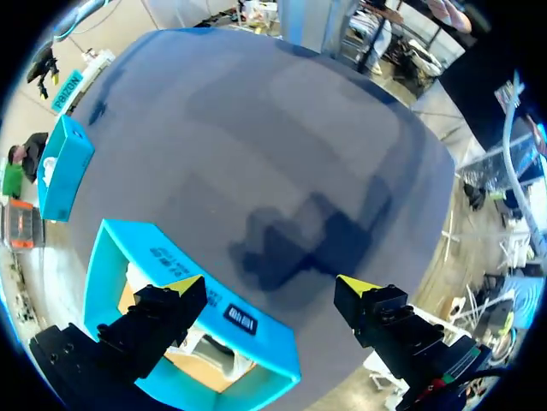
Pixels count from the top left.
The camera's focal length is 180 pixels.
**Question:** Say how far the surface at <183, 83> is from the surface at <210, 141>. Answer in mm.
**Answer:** Approximately 244 mm.

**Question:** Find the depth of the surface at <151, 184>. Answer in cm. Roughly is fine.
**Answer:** It's roughly 34 cm from the lens.

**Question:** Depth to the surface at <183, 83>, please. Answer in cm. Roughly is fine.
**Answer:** Approximately 38 cm.

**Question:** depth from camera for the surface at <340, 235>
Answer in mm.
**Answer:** Estimated at 322 mm.

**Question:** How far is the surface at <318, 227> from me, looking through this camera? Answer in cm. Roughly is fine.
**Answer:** Somewhere near 32 cm.

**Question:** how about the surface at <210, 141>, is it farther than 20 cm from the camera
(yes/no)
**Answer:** Yes.

